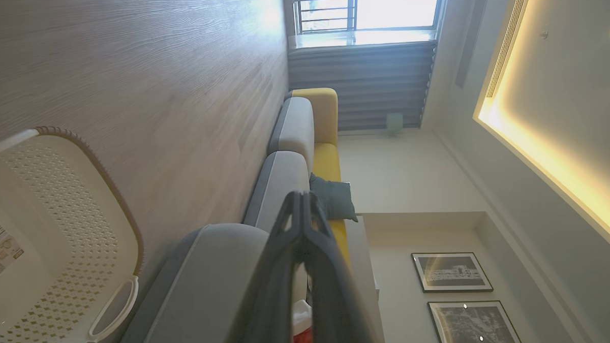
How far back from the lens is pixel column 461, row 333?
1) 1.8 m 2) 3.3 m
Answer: 1) 1.8 m
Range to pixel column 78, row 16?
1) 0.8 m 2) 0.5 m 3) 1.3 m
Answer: 2) 0.5 m
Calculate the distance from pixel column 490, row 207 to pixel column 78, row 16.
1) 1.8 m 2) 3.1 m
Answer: 2) 3.1 m
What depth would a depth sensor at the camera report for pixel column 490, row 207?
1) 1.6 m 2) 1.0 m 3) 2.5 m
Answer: 3) 2.5 m
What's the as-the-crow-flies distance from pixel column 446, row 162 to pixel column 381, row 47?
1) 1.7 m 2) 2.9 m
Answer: 1) 1.7 m
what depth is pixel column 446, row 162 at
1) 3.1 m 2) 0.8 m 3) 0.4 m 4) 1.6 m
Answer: 1) 3.1 m
